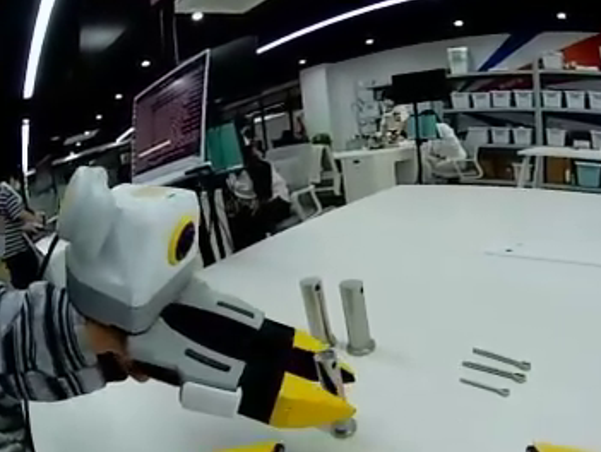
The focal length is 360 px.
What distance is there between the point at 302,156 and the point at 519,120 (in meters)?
3.412

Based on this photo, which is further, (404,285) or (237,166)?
(237,166)

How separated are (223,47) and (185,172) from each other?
1.536 meters

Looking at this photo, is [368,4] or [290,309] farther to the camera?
[368,4]

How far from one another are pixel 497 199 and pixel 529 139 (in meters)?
4.534

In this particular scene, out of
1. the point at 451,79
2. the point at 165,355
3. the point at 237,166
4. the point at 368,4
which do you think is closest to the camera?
the point at 165,355

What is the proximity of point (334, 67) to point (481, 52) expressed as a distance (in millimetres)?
2704

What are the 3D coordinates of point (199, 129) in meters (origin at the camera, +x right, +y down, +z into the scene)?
(-0.208, -0.197, 0.697)

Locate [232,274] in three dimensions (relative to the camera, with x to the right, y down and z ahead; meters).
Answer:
(-0.113, 0.076, 0.583)

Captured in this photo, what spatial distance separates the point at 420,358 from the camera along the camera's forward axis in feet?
0.889

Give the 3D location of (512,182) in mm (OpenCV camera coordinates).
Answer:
(2947, -724, 4508)

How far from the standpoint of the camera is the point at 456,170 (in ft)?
13.028

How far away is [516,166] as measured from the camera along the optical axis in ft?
14.809

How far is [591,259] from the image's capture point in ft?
1.259

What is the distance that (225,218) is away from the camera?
230.4cm

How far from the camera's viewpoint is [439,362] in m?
0.261

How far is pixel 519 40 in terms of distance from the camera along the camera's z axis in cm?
427.3

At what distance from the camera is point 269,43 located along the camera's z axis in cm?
496.6

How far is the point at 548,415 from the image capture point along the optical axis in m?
0.170

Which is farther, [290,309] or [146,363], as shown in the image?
[290,309]

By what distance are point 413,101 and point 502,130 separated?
177.1 cm

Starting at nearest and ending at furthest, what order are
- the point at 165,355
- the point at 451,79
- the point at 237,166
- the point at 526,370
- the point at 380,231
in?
1. the point at 165,355
2. the point at 526,370
3. the point at 380,231
4. the point at 237,166
5. the point at 451,79

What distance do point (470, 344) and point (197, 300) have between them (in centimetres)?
22.3
